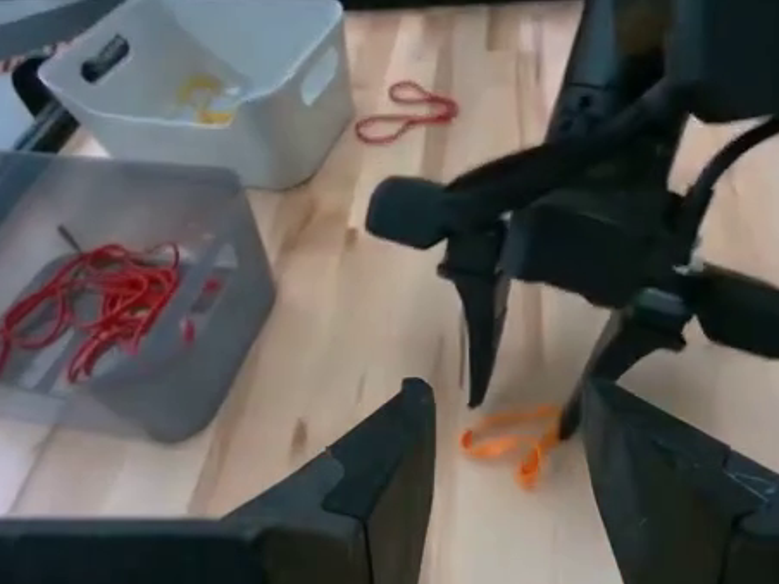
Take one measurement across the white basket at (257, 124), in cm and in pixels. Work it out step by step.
Real span ≈ 21.6 cm
Edge pixels: (45, 84), (350, 94)
Apparent span = √((350 - 45)² + (94 - 84)²) = 305 px
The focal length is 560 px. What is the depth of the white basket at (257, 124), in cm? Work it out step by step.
Distance = focal length × real span / apparent span = 560 × 21.6 / 305 = 39.7 cm
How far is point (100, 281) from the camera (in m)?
0.36
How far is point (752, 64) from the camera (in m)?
0.14
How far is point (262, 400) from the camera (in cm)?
30.8
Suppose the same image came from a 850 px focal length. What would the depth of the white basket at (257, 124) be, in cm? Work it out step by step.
Distance = focal length × real span / apparent span = 850 × 21.6 / 305 = 60.2 cm
